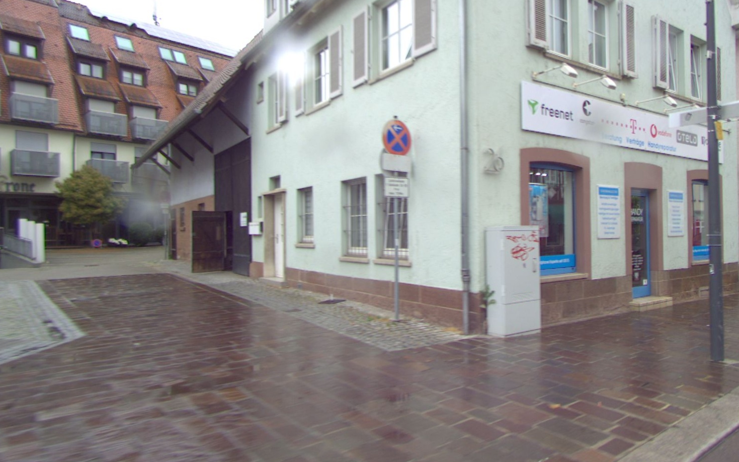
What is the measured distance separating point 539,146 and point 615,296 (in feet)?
10.1

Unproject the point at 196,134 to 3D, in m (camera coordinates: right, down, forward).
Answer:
(-6.02, -3.24, 17.56)

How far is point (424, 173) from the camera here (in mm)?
7781

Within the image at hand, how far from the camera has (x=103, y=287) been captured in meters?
12.8

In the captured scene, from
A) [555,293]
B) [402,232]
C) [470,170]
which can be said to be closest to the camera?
[470,170]

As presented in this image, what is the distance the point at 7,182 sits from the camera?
1081 inches

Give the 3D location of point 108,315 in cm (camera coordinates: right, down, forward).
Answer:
(-451, 140, 883)

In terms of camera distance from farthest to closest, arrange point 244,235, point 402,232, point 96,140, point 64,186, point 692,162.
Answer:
1. point 96,140
2. point 64,186
3. point 244,235
4. point 692,162
5. point 402,232

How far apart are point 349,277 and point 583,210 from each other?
449 centimetres

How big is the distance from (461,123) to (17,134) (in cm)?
2953

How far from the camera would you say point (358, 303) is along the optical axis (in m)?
9.12

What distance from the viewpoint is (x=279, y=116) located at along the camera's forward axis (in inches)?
487

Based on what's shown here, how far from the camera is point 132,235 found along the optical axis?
100 ft

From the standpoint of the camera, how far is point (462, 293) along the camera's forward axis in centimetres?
706

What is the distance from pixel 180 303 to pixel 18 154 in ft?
75.1

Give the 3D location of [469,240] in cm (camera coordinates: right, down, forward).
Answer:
(141, 12, 684)

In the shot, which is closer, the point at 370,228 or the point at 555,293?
the point at 555,293

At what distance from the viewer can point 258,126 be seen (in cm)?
1401

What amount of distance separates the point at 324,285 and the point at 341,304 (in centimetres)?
171

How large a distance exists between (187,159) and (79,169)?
13.9m

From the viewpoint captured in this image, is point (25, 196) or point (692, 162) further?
point (25, 196)

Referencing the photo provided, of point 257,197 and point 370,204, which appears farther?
point 257,197

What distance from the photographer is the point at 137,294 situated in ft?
37.6
